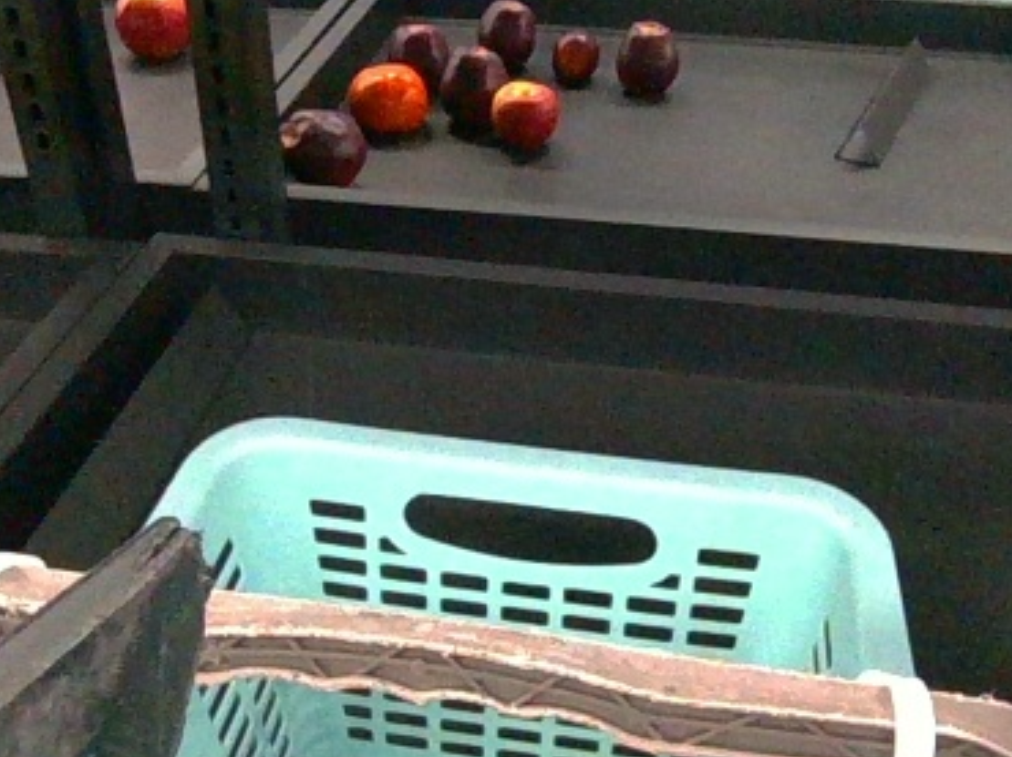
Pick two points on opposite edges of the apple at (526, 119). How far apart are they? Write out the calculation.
True size ~ 7.3 cm
Edges: (526, 83), (526, 151)
Size in the image = 151 - 83 = 68 px
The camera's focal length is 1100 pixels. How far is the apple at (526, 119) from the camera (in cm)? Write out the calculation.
Distance = focal length * true size / size in the image = 1100 * 7.3 / 68 = 118.1 cm
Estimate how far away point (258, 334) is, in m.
0.862
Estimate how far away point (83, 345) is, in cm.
73.1
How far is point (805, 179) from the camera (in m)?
1.162
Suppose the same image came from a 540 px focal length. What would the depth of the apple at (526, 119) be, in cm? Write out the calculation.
Distance = focal length * true size / size in the image = 540 * 7.3 / 68 = 58.0 cm
